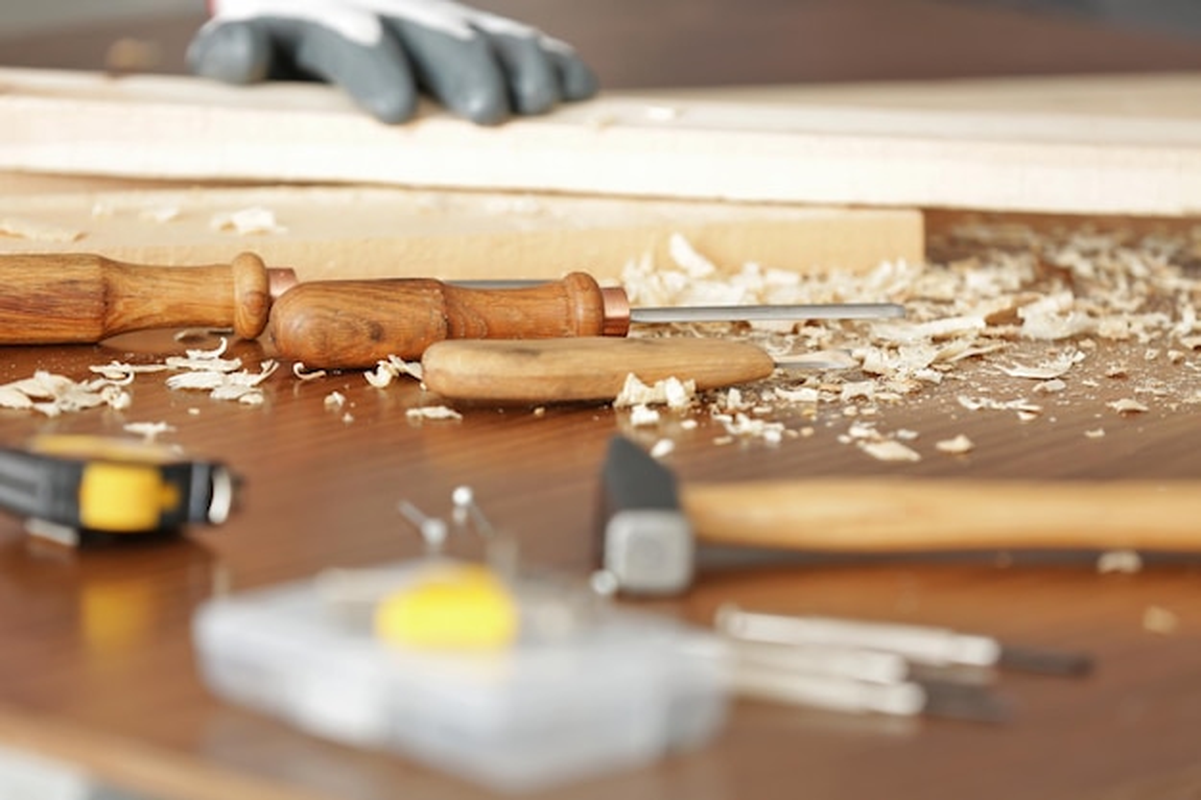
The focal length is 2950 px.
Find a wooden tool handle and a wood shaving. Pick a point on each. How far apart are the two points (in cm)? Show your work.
Wooden tool handle: at (584, 365), depth ≈ 109.2 cm
Wood shaving: at (1046, 367), depth ≈ 120.1 cm
Gap across the image ≈ 18.7 cm
Depth gap = 120.1 - 109.2 = 10.9 cm
Straight-line distance = √(gap across the image² + depth gap²) = √(18.7² + 10.9²) = 21.6 cm
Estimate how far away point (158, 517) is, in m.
0.910
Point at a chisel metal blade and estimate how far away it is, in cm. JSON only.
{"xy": [764, 313], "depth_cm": 121.1}
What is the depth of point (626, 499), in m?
0.878
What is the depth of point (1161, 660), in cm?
86.3
